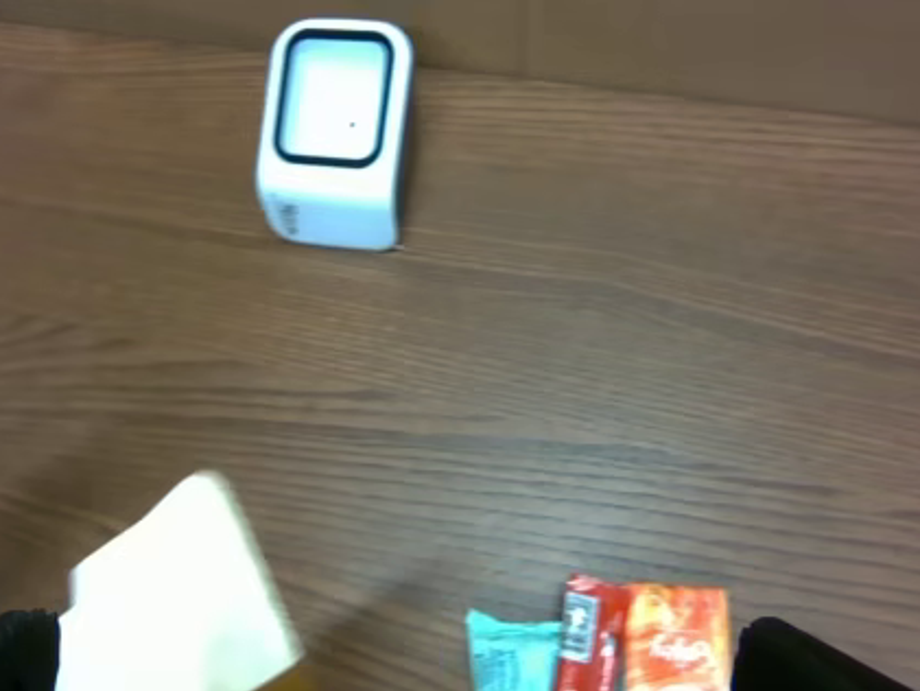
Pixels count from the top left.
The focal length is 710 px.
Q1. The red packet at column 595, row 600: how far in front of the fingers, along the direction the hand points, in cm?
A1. 21.7

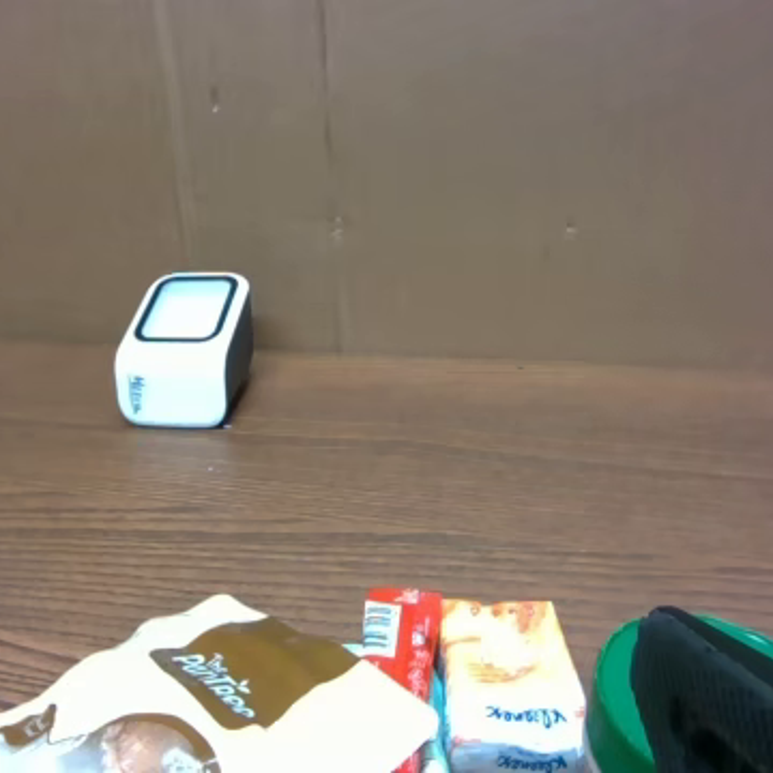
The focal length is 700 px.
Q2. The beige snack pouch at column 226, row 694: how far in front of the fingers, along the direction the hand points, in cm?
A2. 12.4

